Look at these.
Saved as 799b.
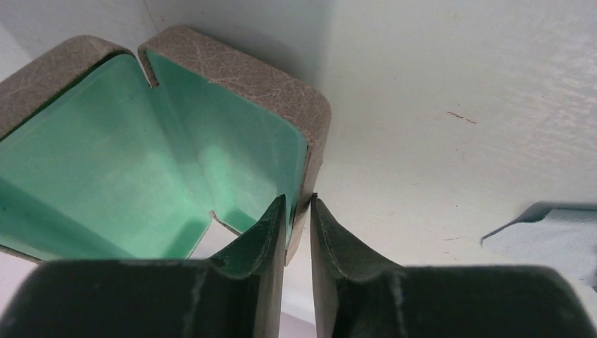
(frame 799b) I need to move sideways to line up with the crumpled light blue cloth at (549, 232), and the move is 10.6 centimeters right.
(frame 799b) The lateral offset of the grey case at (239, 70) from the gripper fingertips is 1.7 centimeters left.
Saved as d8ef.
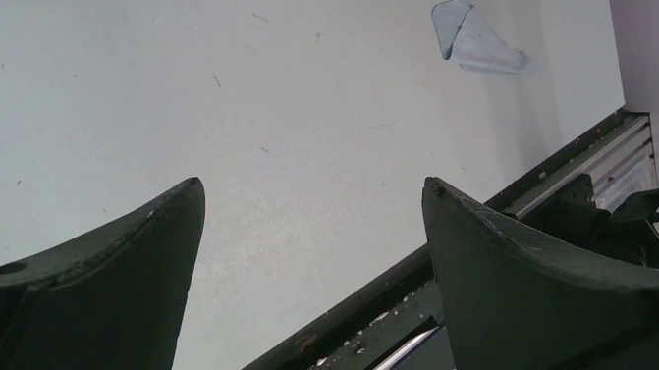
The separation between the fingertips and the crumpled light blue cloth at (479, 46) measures 41.6 centimeters.
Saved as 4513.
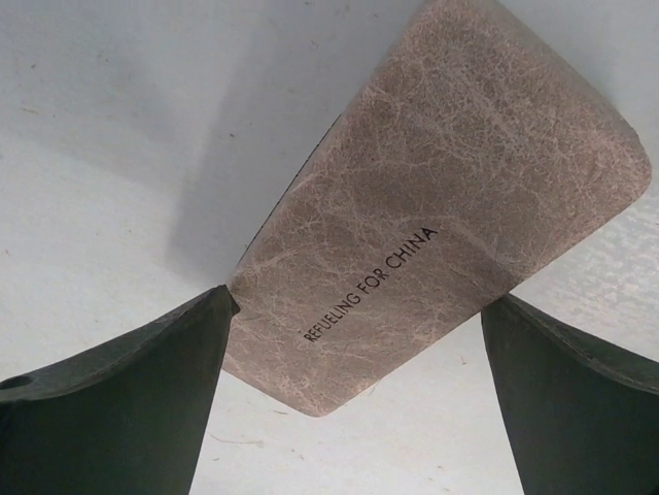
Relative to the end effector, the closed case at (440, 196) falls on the right.
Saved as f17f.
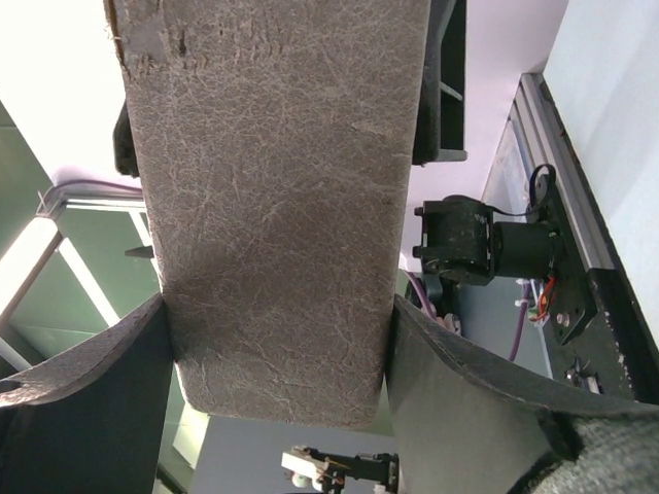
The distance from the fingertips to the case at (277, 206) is 5.0 centimeters.
